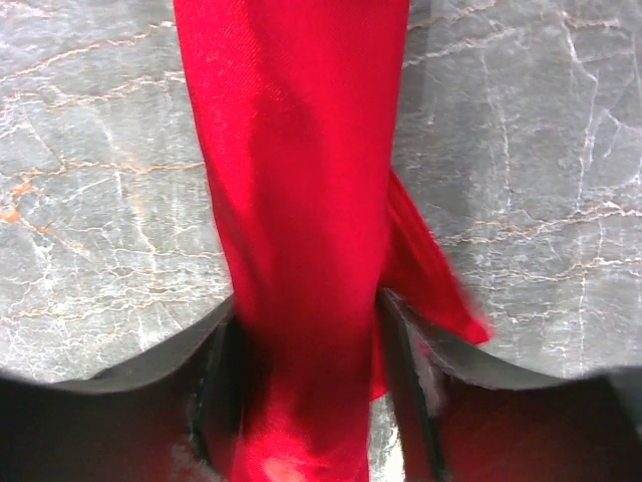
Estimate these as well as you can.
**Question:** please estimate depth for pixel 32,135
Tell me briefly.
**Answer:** Around 16 cm.

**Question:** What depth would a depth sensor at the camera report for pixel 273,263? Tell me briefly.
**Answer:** About 11 cm from the camera.

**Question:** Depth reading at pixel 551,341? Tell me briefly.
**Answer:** Its depth is about 15 cm.

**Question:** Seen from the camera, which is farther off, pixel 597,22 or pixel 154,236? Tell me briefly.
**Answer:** Pixel 154,236, it's more distant.

